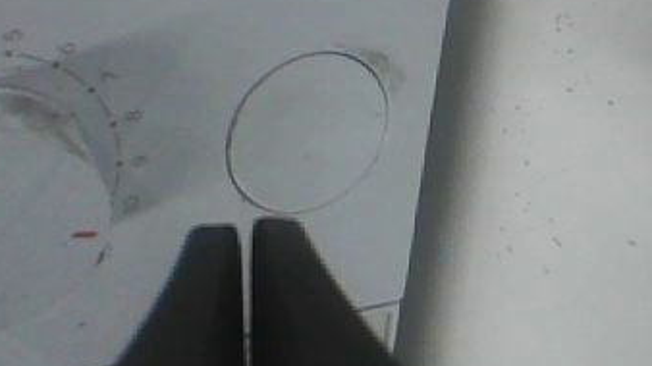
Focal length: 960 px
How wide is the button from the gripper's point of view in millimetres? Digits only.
35
